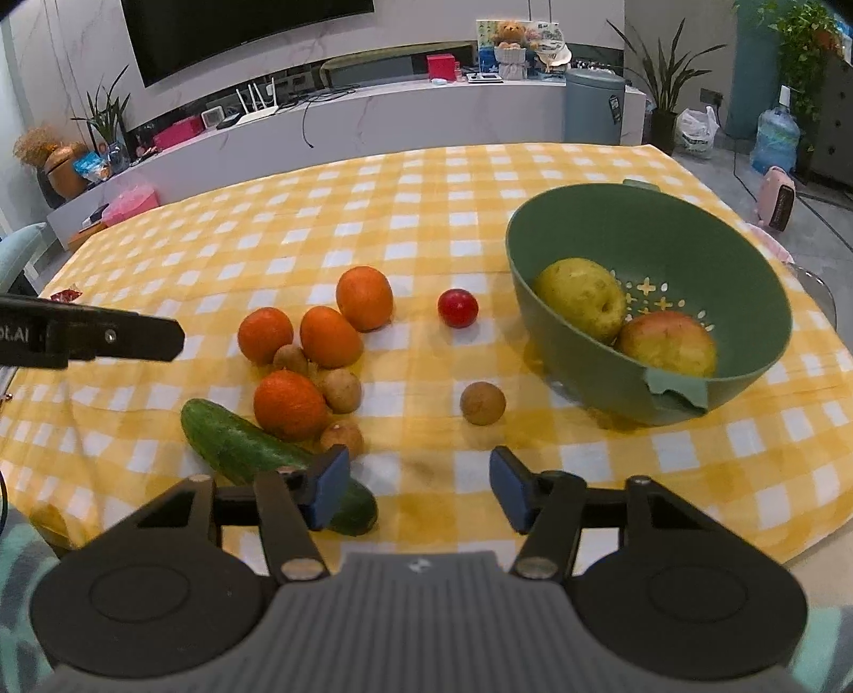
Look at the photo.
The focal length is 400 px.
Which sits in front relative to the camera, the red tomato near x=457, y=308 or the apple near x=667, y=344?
the apple
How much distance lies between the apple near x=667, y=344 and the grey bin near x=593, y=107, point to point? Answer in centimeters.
152.6 centimeters
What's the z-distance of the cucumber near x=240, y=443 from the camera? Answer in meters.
0.211 meters
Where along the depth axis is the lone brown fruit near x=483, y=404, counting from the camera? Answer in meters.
0.235 meters
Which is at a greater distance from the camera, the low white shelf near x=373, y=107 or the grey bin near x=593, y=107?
the low white shelf
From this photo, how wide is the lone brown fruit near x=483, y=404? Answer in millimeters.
28 millimeters
